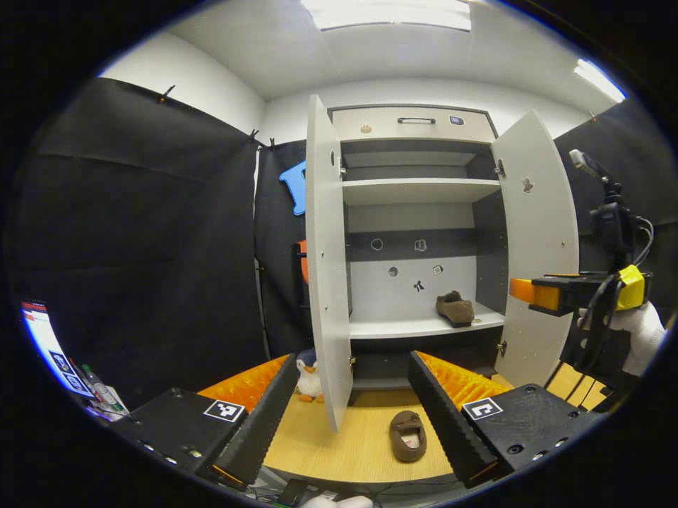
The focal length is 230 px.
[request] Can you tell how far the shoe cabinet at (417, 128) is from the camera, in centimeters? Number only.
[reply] 54.7
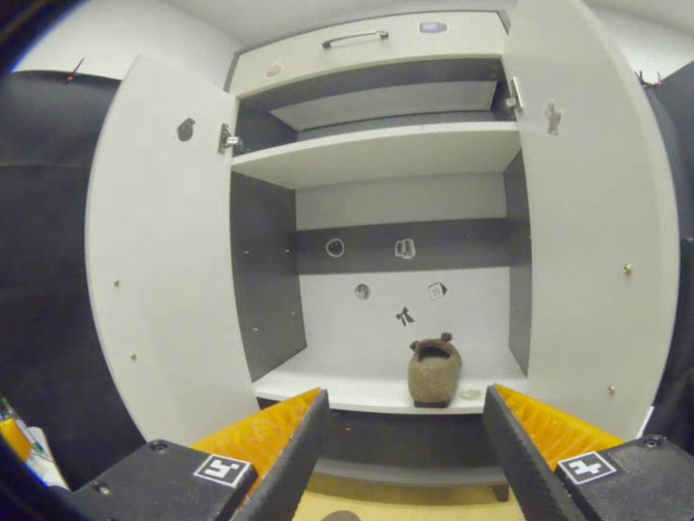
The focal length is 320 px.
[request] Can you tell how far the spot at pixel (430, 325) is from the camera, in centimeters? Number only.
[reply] 68.9
